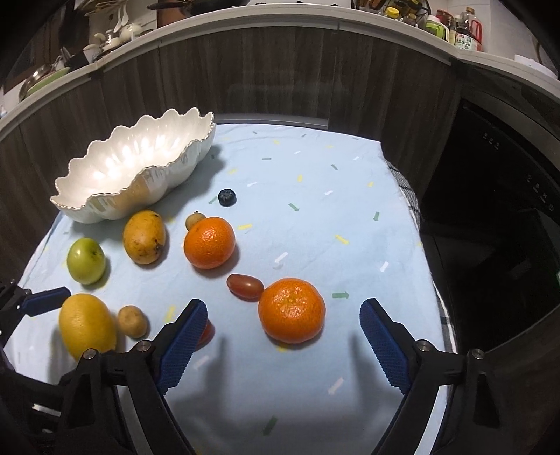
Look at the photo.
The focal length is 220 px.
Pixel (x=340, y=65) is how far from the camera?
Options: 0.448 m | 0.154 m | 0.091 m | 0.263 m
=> 0.448 m
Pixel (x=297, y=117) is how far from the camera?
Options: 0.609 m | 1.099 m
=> 0.609 m
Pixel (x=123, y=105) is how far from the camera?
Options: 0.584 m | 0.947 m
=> 0.584 m
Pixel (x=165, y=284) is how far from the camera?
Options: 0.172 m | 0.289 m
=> 0.172 m
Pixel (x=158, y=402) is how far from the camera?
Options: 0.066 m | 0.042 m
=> 0.042 m
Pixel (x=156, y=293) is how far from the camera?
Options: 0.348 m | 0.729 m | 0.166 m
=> 0.166 m
